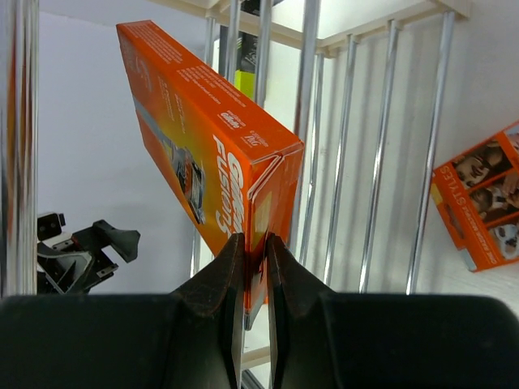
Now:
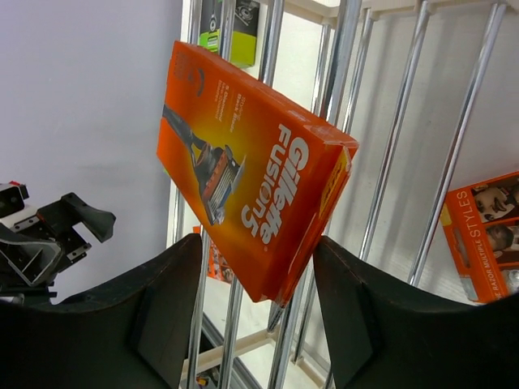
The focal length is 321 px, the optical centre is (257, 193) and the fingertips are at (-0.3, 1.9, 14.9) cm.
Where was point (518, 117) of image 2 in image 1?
[483, 98]
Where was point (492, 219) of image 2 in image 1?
[473, 184]
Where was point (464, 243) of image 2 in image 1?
[455, 215]
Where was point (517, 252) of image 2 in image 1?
[498, 209]
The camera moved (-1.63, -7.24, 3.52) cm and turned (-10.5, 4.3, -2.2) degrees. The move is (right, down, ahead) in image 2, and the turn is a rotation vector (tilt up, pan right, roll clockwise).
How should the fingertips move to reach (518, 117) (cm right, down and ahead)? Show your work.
Same point in image 1: (483, 98)
Lens distortion: small
Corrected for the turn = (483, 98) rotated by (10.5, -4.3, 2.2) degrees = (467, 45)
Parallax in y = 45 − 117 = -72 px
Pixels from centre = 45 − 193 = -148 px
Depth = (focal length × move down − pixels from centre × move ahead) / parallax = (321 × (-7.24) − (-148) × 3.52) / (-72) = (-2324.04 − (-520.96)) / (-72) = -1803.08 / (-72) = 25.0 cm
Right of the camera ≈ 20.7 cm
Down from the camera ≈ -6.0 cm
Offset = (right, down, depth) − fingertips = (20.7, -6.0, 25.0) − (-0.3, 1.9, 14.9) = (21.0, -7.9, 10.1) cm
Between the fingers? no
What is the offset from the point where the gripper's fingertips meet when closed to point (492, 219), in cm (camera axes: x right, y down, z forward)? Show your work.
Same point in image 1: (473, 184)
Lens distortion: small
Corrected for the turn = (473, 184) rotated by (10.5, -4.3, 2.2) degrees = (445, 134)
Parallax in y = 134 − 219 = -85 px
Pixels from centre = 134 − 193 = -59 px
Depth = (focal length × move down − pixels from centre × move ahead) / parallax = (321 × (-7.24) − (-59) × 3.52) / (-85) = (-2324.04 − (-207.68)) / (-85) = -2116.36 / (-85) = 24.9 cm
Right of the camera ≈ 18.6 cm
Down from the camera ≈ 2.0 cm
Offset = (right, down, depth) − fingertips = (18.6, 2.0, 24.9) − (-0.3, 1.9, 14.9) = (18.9, 0.1, 10.0) cm
Between the fingers? no
